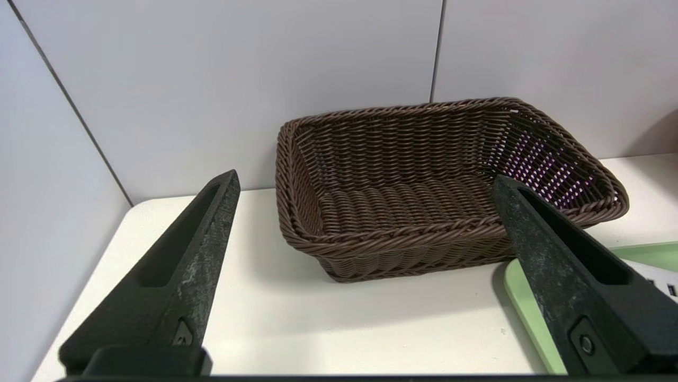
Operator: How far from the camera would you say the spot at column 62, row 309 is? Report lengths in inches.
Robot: 13.3 inches.
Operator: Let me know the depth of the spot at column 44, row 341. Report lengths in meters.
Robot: 0.314 meters.
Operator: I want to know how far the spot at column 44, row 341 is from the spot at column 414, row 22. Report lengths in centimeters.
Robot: 47.1 centimeters.
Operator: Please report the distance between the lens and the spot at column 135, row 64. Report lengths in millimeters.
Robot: 355 millimeters.
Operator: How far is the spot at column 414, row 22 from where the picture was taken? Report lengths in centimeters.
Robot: 34.9 centimeters.
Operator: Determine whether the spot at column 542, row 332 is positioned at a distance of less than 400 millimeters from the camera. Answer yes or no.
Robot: Yes.
